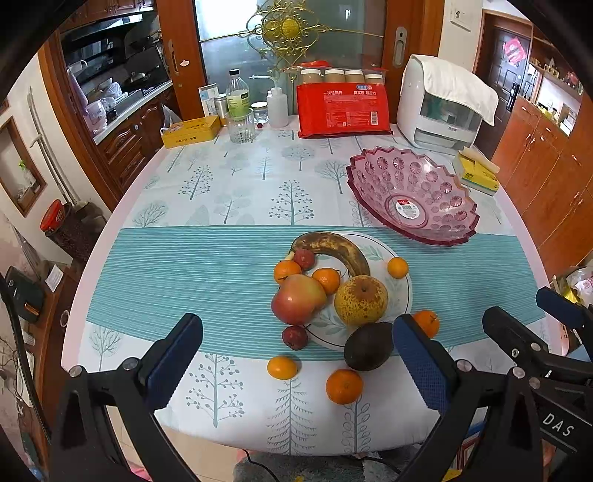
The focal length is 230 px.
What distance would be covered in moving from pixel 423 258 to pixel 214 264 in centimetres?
36.6

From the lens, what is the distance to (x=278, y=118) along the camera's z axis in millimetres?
616

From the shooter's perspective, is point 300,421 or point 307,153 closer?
point 300,421

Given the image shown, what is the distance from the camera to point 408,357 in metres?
0.09

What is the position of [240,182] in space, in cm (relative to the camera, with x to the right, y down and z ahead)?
(-12.2, -15.5, 48.4)

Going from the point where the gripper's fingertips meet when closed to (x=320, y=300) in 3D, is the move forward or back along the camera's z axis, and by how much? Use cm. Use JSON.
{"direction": "forward", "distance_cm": 14.7}

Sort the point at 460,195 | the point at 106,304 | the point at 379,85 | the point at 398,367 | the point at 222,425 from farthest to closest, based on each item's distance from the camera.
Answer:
the point at 379,85, the point at 460,195, the point at 106,304, the point at 398,367, the point at 222,425

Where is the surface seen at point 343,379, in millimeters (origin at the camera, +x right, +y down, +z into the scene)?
(56, 150, 235)

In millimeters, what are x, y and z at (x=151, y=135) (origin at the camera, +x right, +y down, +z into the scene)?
(-1139, -918, 1375)

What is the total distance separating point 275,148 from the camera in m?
0.56

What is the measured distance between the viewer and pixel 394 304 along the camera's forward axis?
32.0cm

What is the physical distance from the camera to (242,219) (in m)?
0.42

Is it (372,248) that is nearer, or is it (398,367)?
(398,367)

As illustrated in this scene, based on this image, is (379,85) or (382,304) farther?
(379,85)

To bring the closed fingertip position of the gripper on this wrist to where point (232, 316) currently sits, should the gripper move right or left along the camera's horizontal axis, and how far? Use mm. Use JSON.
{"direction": "left", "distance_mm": 92}

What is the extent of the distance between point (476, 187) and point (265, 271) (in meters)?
0.61

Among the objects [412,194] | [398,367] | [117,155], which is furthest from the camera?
[117,155]

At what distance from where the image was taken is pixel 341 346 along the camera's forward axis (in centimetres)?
28.8

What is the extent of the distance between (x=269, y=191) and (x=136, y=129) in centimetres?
150.5

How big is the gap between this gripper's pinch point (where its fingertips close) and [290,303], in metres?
0.14

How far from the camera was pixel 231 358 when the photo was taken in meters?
0.28

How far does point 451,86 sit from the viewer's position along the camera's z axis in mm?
375

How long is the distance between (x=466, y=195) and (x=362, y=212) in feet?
0.79

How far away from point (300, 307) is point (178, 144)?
664 millimetres

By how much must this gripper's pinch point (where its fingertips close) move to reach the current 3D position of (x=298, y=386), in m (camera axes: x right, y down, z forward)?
(0.005, 0.141, 0.129)

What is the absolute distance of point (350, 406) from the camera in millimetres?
241

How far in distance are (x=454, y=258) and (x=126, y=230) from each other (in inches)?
27.51
